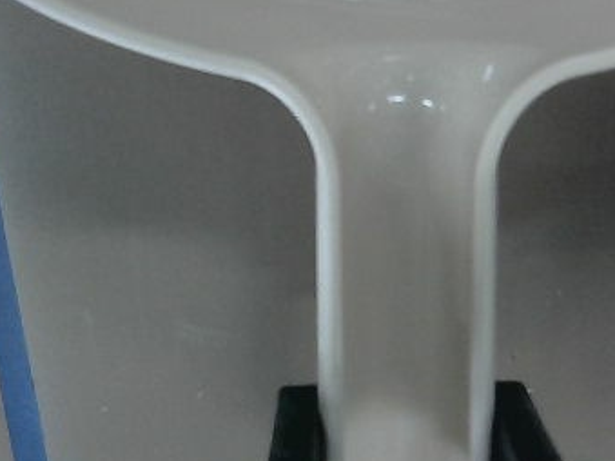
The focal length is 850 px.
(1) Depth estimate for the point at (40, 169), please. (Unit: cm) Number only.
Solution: 21.7
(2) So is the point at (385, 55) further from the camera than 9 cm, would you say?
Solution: yes
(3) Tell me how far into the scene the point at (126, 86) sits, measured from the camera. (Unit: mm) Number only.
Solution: 208
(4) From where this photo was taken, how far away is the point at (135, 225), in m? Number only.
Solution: 0.219
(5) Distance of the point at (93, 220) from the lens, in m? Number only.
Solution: 0.220
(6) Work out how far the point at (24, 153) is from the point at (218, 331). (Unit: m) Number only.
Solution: 0.067
